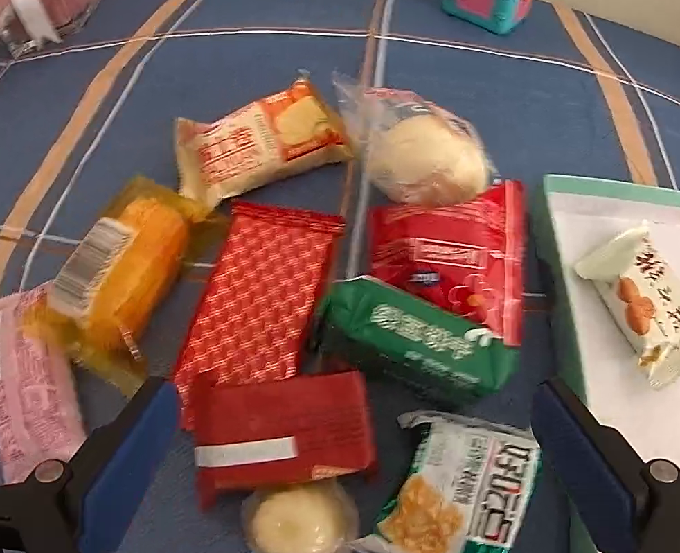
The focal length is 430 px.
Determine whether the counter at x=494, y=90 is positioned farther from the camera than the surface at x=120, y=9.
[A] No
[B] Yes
A
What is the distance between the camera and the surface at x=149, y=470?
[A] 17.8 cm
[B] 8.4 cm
B
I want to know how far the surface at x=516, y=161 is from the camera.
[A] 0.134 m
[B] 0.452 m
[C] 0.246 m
C
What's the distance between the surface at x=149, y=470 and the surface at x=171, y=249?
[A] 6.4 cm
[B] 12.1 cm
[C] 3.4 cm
B
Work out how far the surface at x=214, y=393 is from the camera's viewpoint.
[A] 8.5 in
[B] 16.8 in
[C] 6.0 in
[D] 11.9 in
C
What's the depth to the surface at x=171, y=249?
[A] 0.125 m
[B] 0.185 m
B
